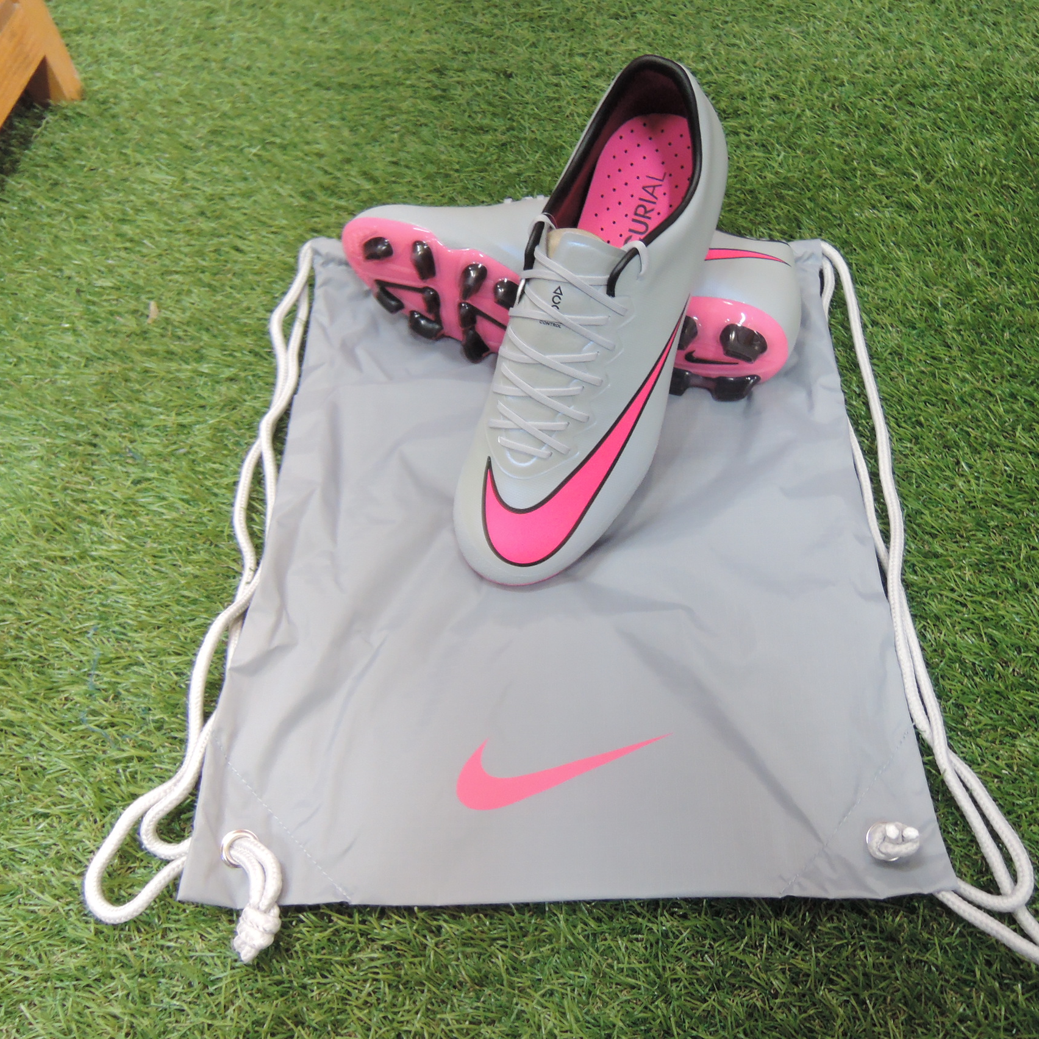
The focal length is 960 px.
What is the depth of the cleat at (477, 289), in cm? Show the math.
Opposite edges: (345, 251), (798, 327)
Actual size ≈ 27.8 cm
Size in the image = √((798 − 345)² + (327 − 251)²) = 459 px
Depth = focal length × actual size / size in the image = 960 × 27.8 / 459 = 58.1 cm
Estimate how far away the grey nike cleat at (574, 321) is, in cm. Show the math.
Opposite edges: (676, 63), (521, 585)
Actual size ≈ 28.4 cm
Size in the image = √((676 − 521)² + (585 − 63)²) = 545 px
Depth = focal length × actual size / size in the image = 960 × 28.4 / 545 = 50.0 cm
